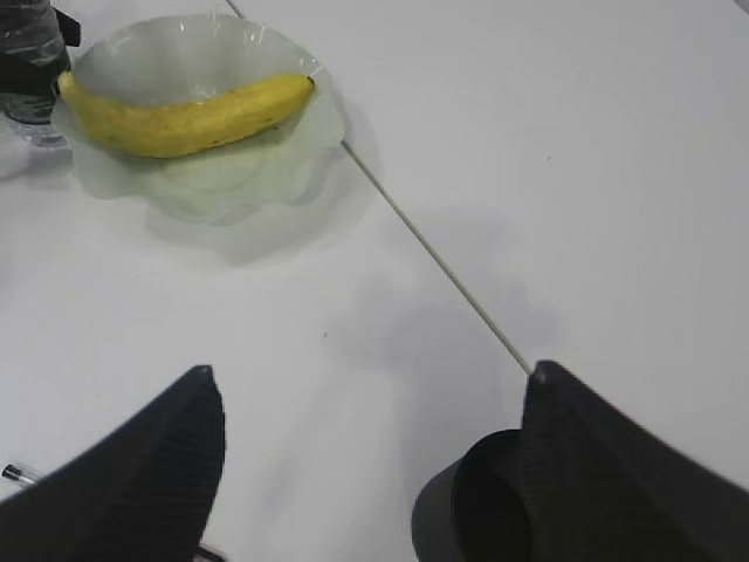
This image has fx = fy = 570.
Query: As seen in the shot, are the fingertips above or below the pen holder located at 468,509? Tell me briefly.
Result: In the shot, the fingertips are above the pen holder located at 468,509.
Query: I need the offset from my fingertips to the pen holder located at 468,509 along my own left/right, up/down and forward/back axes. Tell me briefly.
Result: Roughly 2.6 inches right, 9.1 inches down and 6.8 inches forward.
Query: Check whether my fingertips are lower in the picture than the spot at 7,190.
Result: Yes.
